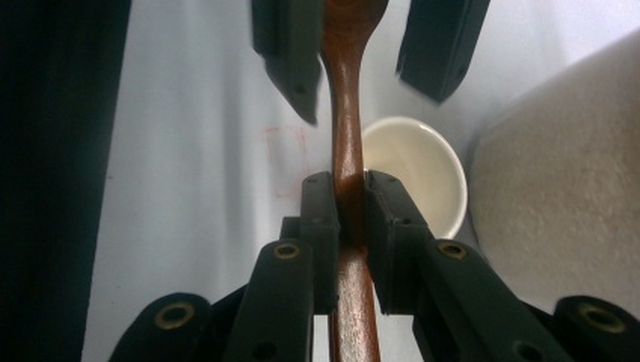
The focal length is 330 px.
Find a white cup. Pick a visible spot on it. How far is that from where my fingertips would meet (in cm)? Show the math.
Where the fingertips would meet: pixel (345, 199), depth: about 11.2 cm
White cup: pixel (408, 151), depth: about 16.9 cm
Ahead = object depth - fingertip depth = 16.9 - 11.2 = 5.7 cm
Right of the fingertips: about 3.7 cm
Down from the fingertips: about -2.1 cm
Straight-line distance = sqrt(ahead^2 + right^2 + down^2) = sqrt(5.7^2 + 3.7^2 + (-2.1)^2) = 7.1 cm
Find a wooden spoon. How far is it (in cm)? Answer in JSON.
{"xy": [352, 15], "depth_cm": 9.3}
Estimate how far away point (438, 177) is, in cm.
16.4
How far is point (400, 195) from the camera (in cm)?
8.6
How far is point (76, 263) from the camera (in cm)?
17.8
